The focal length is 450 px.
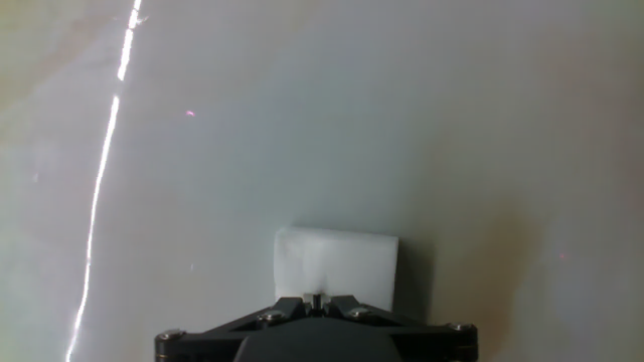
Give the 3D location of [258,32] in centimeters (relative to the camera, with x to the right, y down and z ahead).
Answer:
(-4.2, -9.0, 28.3)

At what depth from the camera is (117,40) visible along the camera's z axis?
0.961ft

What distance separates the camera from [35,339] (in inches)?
11.37

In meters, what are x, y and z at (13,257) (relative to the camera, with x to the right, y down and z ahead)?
(-0.200, 0.052, 0.293)

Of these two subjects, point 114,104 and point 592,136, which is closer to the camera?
point 592,136

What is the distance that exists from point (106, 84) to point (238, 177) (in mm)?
106

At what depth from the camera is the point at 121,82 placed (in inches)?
11.46

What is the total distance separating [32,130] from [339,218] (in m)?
0.207

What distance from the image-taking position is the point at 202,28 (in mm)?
287

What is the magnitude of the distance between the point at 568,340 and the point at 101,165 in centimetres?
29.6

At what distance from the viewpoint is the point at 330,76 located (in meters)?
0.276

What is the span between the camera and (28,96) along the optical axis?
0.298 meters

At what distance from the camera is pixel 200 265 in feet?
0.916

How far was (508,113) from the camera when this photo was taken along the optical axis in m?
0.264

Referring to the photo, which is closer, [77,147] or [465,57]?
[465,57]

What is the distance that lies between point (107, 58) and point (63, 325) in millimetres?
171

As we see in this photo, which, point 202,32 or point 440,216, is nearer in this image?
point 440,216

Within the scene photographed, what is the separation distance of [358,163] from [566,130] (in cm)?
11.9

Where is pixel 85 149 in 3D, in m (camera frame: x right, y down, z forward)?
(-0.153, -0.018, 0.291)

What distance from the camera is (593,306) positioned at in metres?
0.254

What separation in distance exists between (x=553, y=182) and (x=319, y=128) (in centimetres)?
13.8
